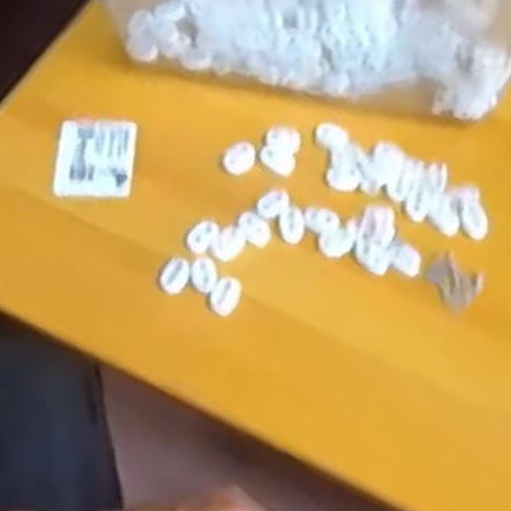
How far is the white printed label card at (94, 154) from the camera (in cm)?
56.3
